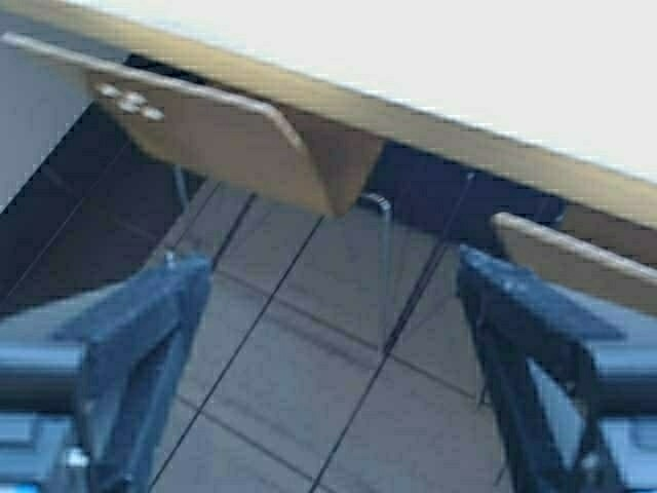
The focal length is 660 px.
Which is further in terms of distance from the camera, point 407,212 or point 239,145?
point 407,212

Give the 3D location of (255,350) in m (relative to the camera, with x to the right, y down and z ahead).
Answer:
(-0.204, 0.237, 1.312)

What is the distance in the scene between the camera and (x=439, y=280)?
1303 millimetres

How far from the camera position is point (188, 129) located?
74.1 centimetres

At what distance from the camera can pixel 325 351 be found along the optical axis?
1.288m

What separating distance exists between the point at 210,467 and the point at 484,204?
72.9 centimetres

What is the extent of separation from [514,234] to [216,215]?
3.188 feet

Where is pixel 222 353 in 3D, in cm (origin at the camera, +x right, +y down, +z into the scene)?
(-27.0, 24.4, 132.0)

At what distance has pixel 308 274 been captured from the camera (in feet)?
4.444

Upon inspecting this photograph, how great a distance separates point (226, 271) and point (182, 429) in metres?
0.323

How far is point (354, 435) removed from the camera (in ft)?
3.998

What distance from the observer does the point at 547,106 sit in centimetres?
47.6

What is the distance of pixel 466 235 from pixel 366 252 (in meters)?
0.202

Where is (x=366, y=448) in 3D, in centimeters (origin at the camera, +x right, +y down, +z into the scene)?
(1.4, 39.4, 120.6)

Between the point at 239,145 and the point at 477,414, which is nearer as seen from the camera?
the point at 239,145

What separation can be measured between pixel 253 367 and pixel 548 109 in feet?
3.147

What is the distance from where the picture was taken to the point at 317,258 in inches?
53.76

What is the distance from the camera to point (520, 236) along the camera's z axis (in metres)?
0.572

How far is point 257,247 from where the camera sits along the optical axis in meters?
1.399

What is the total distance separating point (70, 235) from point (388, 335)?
0.732 m

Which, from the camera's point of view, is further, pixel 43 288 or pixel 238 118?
pixel 43 288
